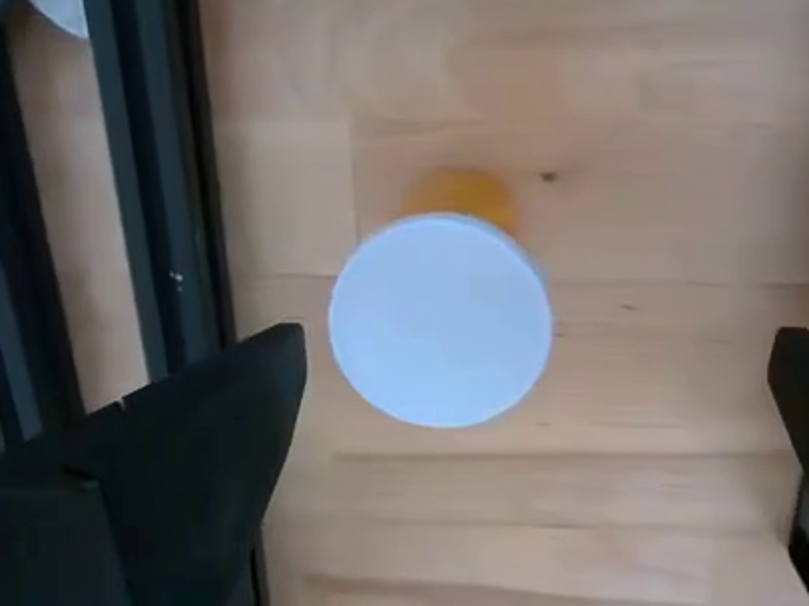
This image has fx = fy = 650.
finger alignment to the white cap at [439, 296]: 0.7 inches left / 0.2 inches up
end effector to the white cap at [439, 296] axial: 0.8 inches
